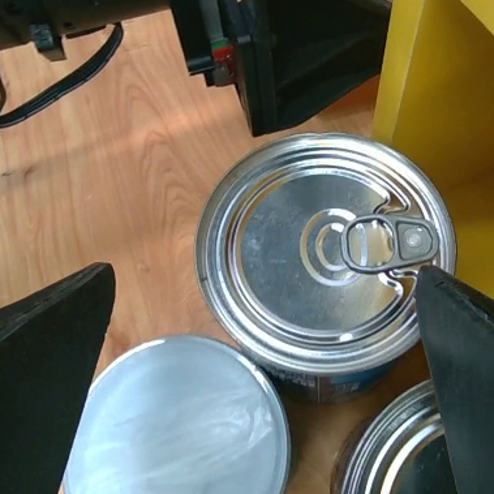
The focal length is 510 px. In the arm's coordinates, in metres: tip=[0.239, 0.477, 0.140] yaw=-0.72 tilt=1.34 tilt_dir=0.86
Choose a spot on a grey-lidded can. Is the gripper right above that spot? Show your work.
Grey-lidded can: pixel (318, 231)
Going straight down, the gripper lands at: (266, 294)
Offset right in the picture ~ 0.018 m
Offset up in the picture ~ 0.022 m
Picture right, in the arm's axes = (cos(yaw), sin(yaw)) = (cos(-0.72), sin(-0.72)) = (0.752, -0.659)
Picture up, in the arm's axes = (-sin(yaw), cos(yaw)) = (0.659, 0.752)
Move = offset right * picture right + offset up * picture up = 0.018 * (0.752, -0.659) + 0.022 * (0.659, 0.752) = (0.028, 0.005) m
Target = tip + move = (0.239, 0.477) + (0.028, 0.005) = (0.267, 0.482) m
Distance to move = sqrt(0.028**2 + 0.005**2) = 0.028 m
Lined up (within 0.02 m)? 0.028 >= 0.02, so no
